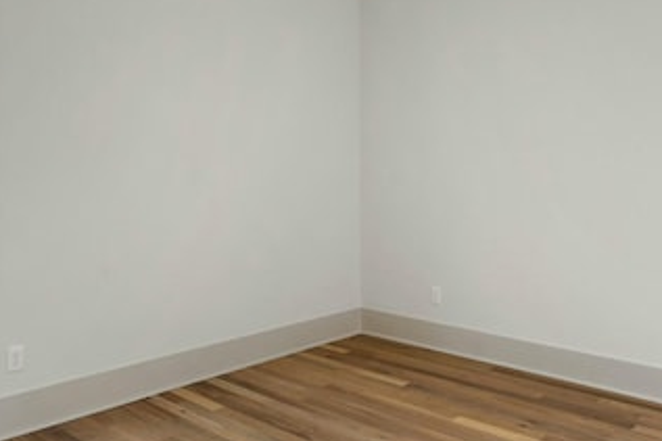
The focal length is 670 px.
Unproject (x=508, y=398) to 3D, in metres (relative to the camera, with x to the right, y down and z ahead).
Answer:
(0.97, 0.96, 3.72)

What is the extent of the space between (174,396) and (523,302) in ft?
6.93

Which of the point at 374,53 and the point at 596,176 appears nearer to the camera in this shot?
the point at 596,176

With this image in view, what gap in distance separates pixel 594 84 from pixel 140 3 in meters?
2.62

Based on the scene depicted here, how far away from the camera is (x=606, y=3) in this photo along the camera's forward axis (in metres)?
3.60

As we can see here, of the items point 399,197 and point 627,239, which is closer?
point 627,239

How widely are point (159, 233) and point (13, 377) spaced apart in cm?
100

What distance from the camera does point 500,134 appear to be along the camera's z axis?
419 cm

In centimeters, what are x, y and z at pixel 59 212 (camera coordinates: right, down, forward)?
(-137, -6, 353)

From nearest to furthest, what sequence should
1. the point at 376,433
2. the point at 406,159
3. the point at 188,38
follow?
1. the point at 376,433
2. the point at 188,38
3. the point at 406,159

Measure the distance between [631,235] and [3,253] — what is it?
323cm

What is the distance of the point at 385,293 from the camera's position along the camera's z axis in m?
4.99

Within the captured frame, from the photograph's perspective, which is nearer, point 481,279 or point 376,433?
point 376,433

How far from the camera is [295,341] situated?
4.69 meters

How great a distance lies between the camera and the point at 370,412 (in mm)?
3587

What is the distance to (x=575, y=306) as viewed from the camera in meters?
3.90

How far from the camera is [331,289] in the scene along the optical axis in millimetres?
4946

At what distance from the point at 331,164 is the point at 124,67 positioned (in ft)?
5.60

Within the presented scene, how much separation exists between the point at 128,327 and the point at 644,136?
9.88 ft

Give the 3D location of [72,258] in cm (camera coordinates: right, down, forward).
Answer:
(-132, 18, 360)

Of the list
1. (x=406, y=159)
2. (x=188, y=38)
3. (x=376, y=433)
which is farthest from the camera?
(x=406, y=159)

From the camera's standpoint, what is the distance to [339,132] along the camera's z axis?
4.94 meters

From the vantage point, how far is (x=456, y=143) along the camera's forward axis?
4442 millimetres
